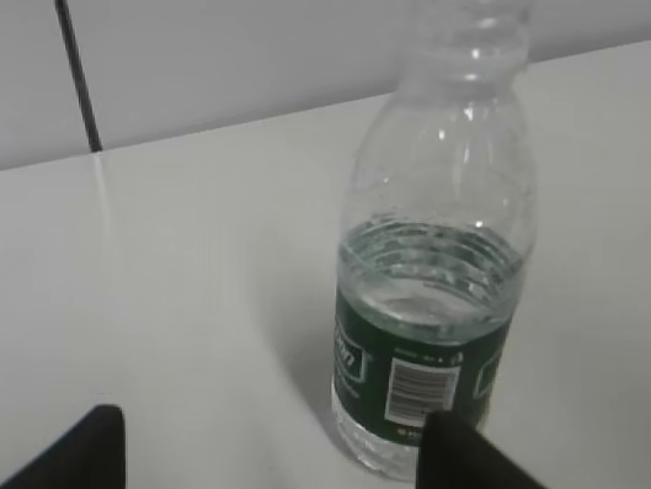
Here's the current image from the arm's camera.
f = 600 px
- By how much, and which way, is the bottle at pixel (432, 253) off to the side of the gripper?
- 4.8 centimetres to the right
- From this vantage point, how far off is the bottle at pixel (432, 253)?
- Approx. 18.6 centimetres
- In the tool frame, where vertically is the bottle at pixel (432, 253) compared with the gripper's line of pointing?
- 1.3 centimetres up
